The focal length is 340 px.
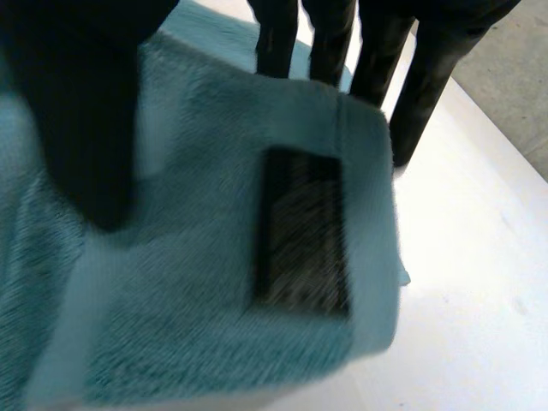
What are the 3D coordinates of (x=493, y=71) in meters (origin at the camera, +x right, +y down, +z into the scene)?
(0.400, -0.236, 0.600)

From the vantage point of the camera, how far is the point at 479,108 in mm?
618

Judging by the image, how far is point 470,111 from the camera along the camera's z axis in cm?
57.4

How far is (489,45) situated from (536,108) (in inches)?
5.73

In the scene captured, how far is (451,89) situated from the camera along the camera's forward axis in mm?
605

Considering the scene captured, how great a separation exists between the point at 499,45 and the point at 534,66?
7.3 centimetres

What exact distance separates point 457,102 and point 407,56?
0.12m

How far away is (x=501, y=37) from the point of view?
588 mm

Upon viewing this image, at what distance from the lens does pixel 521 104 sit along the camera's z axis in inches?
22.28

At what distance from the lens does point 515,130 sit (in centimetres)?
57.5

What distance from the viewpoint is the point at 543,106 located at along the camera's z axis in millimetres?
543

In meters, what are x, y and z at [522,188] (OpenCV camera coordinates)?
(0.354, -0.020, 0.470)

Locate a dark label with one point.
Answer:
[301,232]

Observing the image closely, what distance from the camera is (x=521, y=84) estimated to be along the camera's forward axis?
0.57 m
